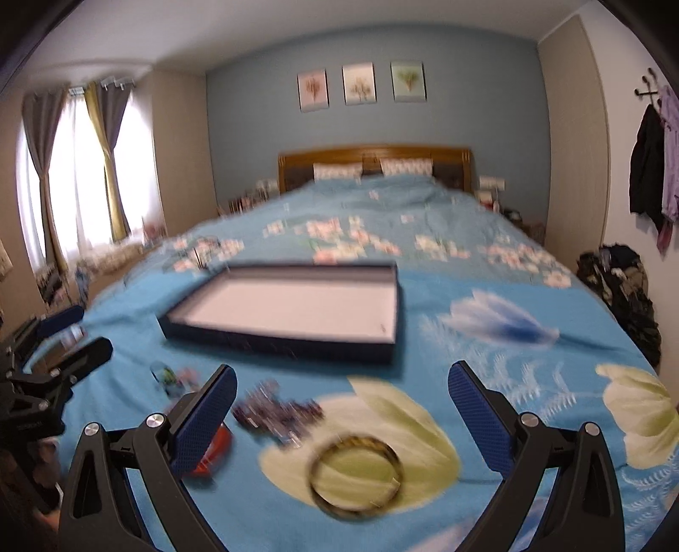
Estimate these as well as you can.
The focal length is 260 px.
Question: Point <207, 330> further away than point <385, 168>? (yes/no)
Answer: No

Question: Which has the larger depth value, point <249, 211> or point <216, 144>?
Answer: point <216, 144>

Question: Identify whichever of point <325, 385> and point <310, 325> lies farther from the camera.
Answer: point <310, 325>

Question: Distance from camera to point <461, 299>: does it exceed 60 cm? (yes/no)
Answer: No

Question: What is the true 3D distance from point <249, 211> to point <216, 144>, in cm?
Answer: 169.3

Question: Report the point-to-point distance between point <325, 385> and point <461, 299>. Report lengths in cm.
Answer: 21.8

